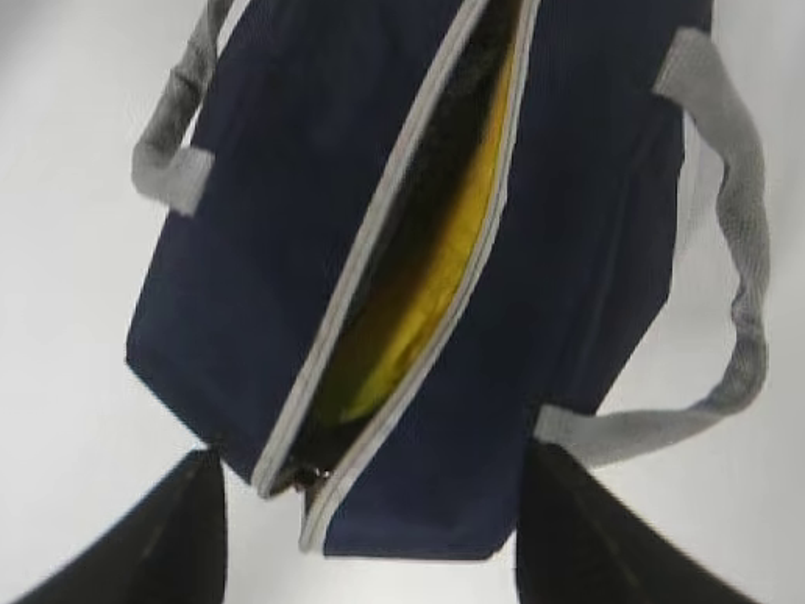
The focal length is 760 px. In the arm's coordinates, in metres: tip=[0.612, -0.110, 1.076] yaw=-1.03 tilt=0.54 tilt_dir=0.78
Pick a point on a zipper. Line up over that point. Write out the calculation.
Zipper: pixel (468, 16)
Where the gripper would land: (410, 461)
Error right in the image ≈ 0.019 m
Error up in the image ≈ 0.130 m
Image right, in the arm's axes = (cos(yaw), sin(yaw)) = (cos(-1.03), sin(-1.03)) = (0.515, -0.857)
Image up, in the arm's axes = (-sin(yaw), cos(yaw)) = (0.857, 0.515)
Move = error right * image right + error up * image up = 0.019 * (0.515, -0.857) + 0.130 * (0.857, 0.515) = (0.121, 0.051) m
Goal = tip + move = (0.612, -0.110) + (0.121, 0.051) = (0.733, -0.059) m
Length of the move = sqrt(0.121^2 + 0.051^2) = 0.131 m
Lined up before moving (within 0.02 m)? 0.131 >= 0.02, so no
